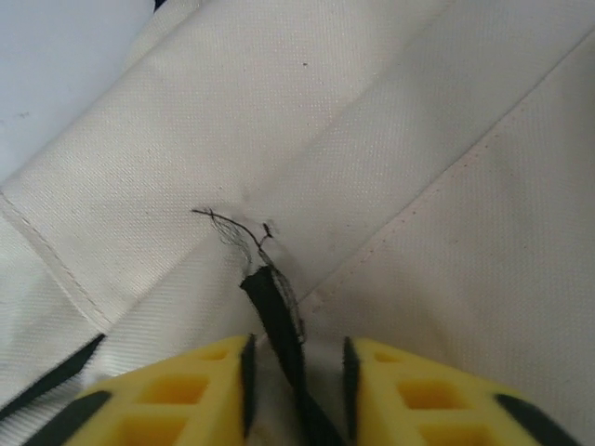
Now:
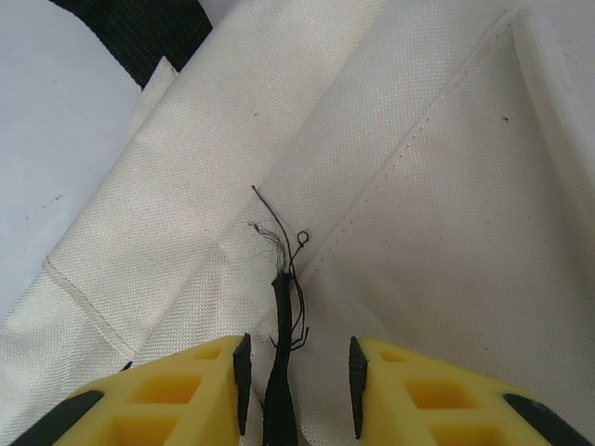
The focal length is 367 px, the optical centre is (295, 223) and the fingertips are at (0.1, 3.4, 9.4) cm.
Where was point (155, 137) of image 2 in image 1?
[173, 63]
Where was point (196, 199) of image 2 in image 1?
[214, 149]
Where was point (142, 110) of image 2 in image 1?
[155, 30]
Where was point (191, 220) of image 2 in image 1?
[203, 174]
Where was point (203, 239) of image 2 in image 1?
[215, 199]
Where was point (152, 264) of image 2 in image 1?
[147, 218]
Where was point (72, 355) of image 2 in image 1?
[18, 316]
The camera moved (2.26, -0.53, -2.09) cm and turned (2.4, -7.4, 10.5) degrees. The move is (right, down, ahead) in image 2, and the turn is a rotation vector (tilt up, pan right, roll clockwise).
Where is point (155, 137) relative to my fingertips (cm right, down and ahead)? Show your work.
In image 1: (173, 63)
Lens distortion: small
Corrected for the turn = (173, 63) rotated by (-2.4, 7.4, -10.5) degrees = (201, 106)
Shift in x = 201 - 155 = 46 px
Pixels from centre = 201 - 295 = -94 px
Depth = (focal length · move right - pixels from centre · move ahead) / shift = (367 · 2.26 - (-94) · (-2.09)) / 46 = (829.42 - 196.46) / 46 = 632.96 / 46 = 13.8 cm
Right of the camera = (x - centre x) · depth / focal length = (155 - 295) · 13.8 / 367 = -5.3 cm
Down from the camera = (y - centre y) · depth / focal length = (137 - 223) · 13.8 / 367 = -3.2 cm
Offset = (right, down, depth) - fingertips = (-5.3, -3.2, 13.8) - (0.1, 3.4, 9.4) = (-5.4, -6.6, 4.4) cm
If I closed now, would that point be between the fingertips? no
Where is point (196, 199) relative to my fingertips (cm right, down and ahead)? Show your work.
In image 1: (214, 149)
Lens distortion: small
Corrected for the turn = (214, 149) rotated by (-2.4, 7.4, -10.5) degrees = (252, 177)
Shift in x = 252 - 196 = 56 px
Pixels from centre = 252 - 295 = -43 px
Depth = (focal length · move right - pixels from centre · move ahead) / shift = (367 · 2.26 - (-43) · (-2.09)) / 56 = (829.42 - 89.87) / 56 = 739.55 / 56 = 13.2 cm
Right of the camera = (x - centre x) · depth / focal length = (196 - 295) · 13.2 / 367 = -3.6 cm
Down from the camera = (y - centre y) · depth / focal length = (199 - 223) · 13.2 / 367 = -0.9 cm
Offset = (right, down, depth) - fingertips = (-3.6, -0.9, 13.2) - (0.1, 3.4, 9.4) = (-3.7, -4.3, 3.8) cm
If I closed now, would that point be between the fingertips? no
